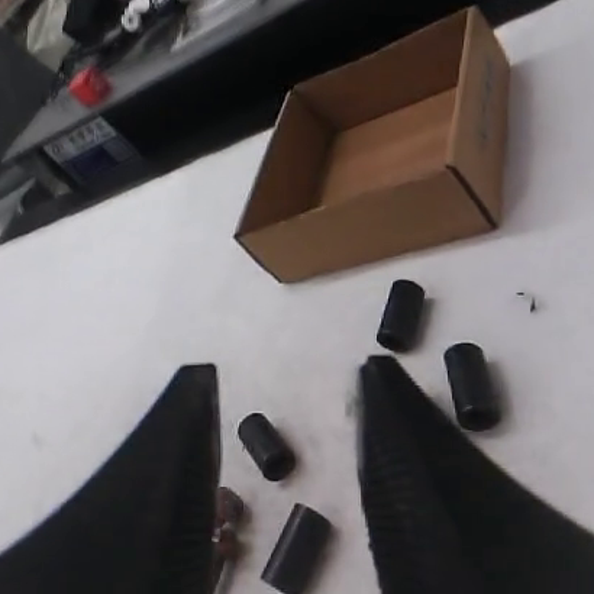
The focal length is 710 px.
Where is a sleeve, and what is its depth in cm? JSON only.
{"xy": [267, 445], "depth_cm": 33.9}
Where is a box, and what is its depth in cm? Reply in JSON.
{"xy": [371, 226], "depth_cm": 39.2}
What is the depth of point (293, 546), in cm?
29.6
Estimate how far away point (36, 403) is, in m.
0.524
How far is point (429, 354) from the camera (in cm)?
33.4
